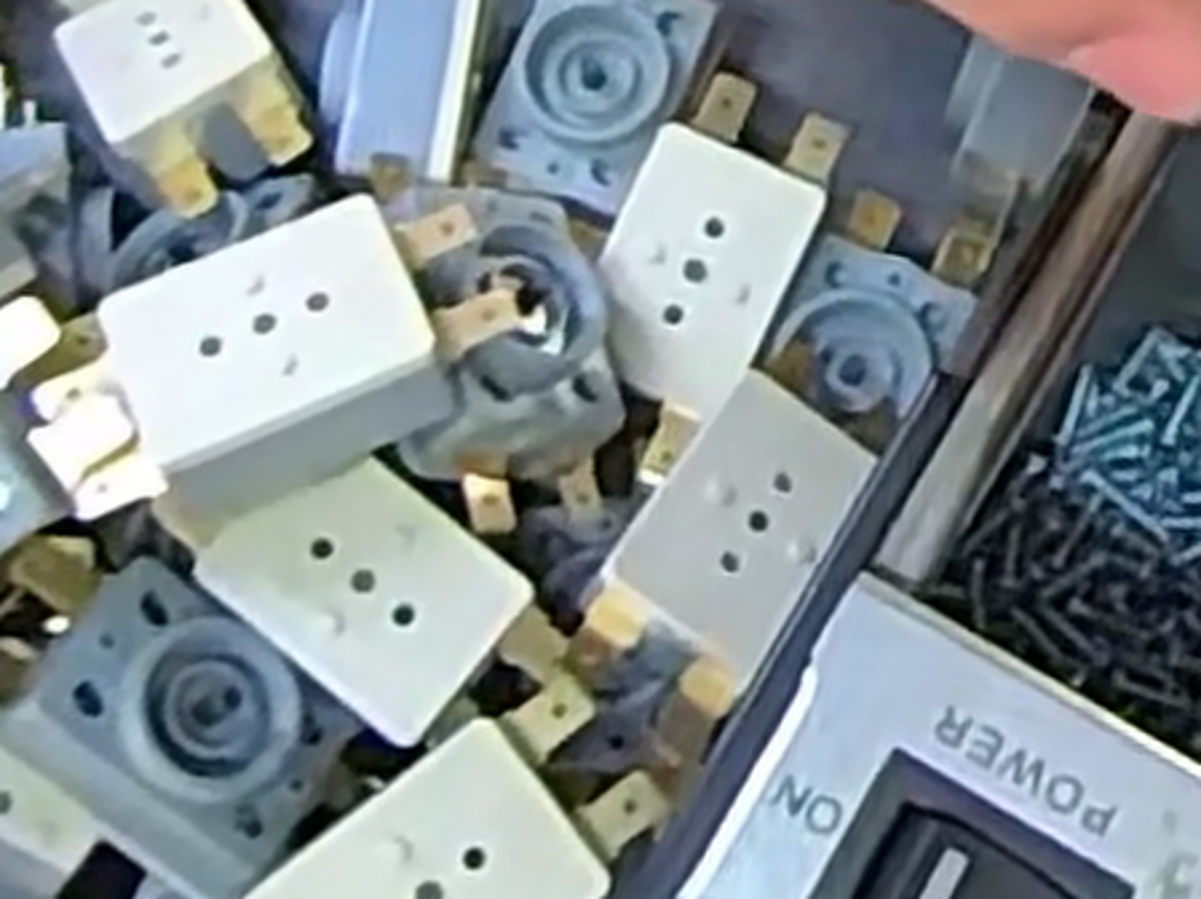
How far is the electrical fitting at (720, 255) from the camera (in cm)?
30.1
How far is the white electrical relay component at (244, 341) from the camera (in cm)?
26.4
